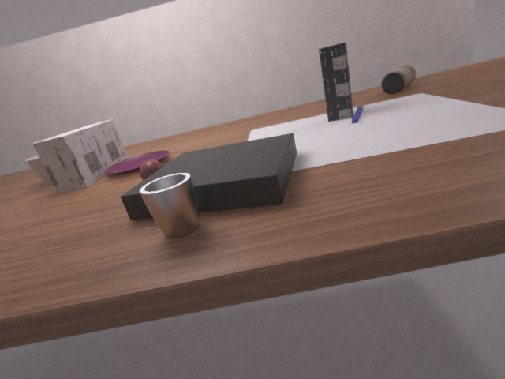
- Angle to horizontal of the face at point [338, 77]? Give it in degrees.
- 90°
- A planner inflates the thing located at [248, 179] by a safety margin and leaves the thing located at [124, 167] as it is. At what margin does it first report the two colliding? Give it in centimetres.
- 11 cm
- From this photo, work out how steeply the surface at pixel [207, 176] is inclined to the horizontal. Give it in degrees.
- 0°
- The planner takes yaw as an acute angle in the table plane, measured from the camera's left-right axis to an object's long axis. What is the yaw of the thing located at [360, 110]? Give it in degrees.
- 67°
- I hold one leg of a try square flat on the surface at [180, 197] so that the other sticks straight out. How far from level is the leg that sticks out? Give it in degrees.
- 5°
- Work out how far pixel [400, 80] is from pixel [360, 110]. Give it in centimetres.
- 19 cm
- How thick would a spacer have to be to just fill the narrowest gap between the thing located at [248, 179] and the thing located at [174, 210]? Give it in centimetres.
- 1 cm
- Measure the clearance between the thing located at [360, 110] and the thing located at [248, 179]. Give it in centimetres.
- 17 cm
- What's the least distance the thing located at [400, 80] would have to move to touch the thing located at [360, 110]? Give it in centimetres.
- 14 cm
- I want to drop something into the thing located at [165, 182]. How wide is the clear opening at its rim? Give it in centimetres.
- 4 cm
